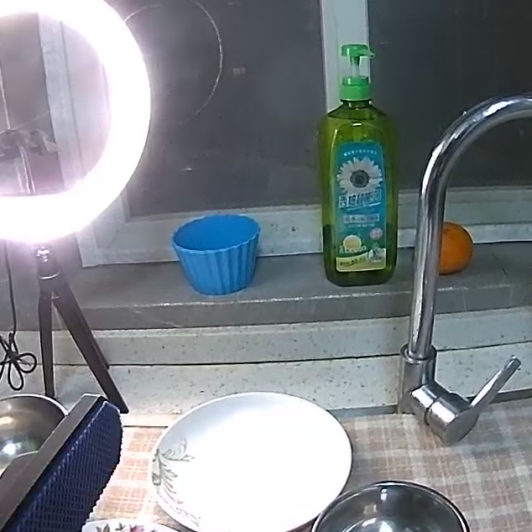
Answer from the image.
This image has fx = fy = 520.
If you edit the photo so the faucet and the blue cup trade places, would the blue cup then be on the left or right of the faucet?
right
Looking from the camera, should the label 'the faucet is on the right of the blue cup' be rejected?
no
